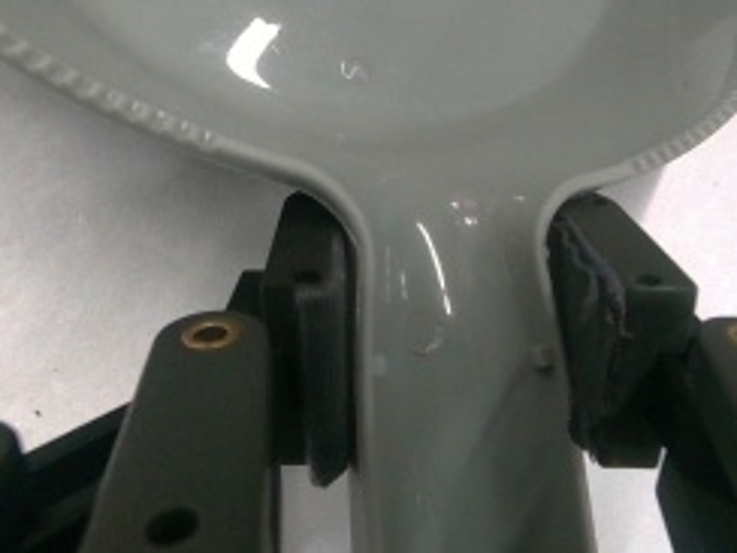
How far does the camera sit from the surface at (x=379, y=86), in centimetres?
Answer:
11.6 centimetres
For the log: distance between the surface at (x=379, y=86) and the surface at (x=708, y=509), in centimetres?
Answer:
8.3 centimetres
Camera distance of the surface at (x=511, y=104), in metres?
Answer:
0.123 metres
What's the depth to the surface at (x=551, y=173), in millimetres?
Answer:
102 millimetres
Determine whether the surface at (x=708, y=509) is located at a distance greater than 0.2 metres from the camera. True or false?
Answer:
False
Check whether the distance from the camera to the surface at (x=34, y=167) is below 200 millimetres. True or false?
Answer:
True
